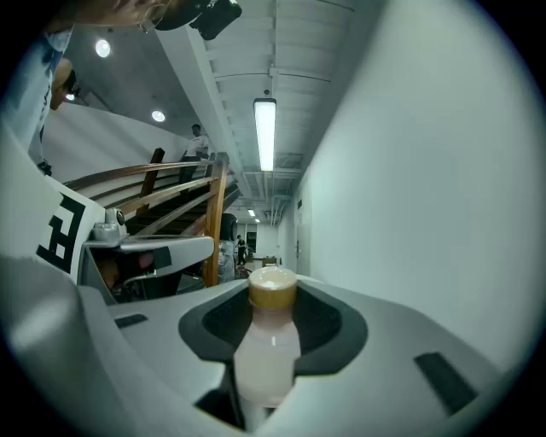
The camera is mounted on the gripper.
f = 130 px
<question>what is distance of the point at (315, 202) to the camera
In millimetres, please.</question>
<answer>Roughly 1206 mm.</answer>
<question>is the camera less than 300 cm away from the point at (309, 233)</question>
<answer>yes</answer>
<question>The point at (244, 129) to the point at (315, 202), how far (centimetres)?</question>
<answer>The distance is about 110.0 cm.</answer>
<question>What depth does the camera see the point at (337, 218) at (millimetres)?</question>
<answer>Looks like 788 mm.</answer>
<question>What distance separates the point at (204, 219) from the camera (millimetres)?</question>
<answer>Looks like 1170 mm.</answer>
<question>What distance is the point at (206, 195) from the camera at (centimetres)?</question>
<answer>Maybe 107.0 cm.</answer>
